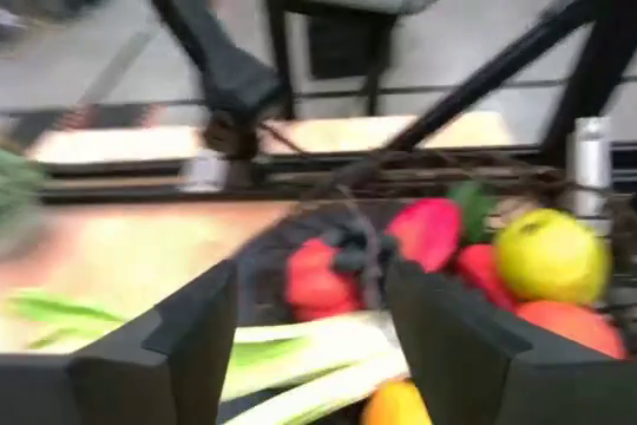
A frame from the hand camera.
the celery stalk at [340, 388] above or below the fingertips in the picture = below
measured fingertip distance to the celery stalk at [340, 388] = 129 mm
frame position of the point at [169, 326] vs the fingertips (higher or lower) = lower
